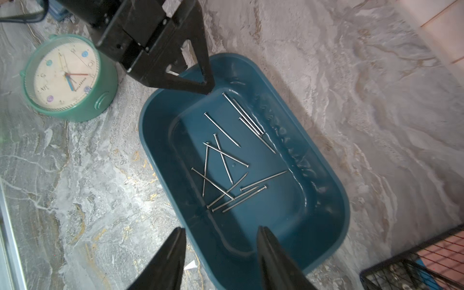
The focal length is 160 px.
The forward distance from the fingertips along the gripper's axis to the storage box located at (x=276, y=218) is 9.7 cm.
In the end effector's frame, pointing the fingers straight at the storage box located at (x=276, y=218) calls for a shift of 7.0 cm to the right and 9.9 cm down.
